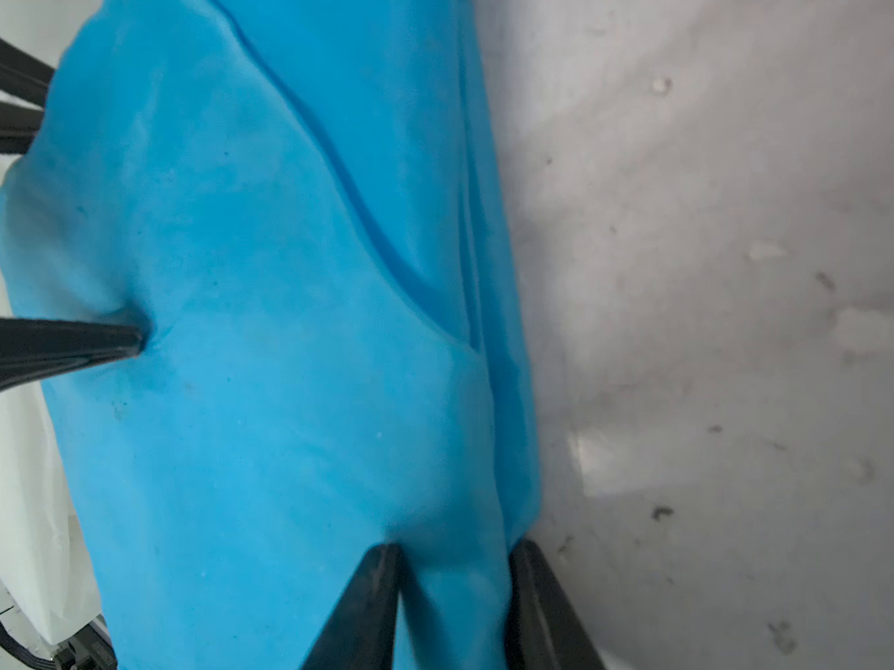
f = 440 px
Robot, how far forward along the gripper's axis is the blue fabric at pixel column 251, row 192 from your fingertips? Approximately 3.3 cm.
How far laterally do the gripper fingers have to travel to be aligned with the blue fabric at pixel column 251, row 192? 4.4 cm left.
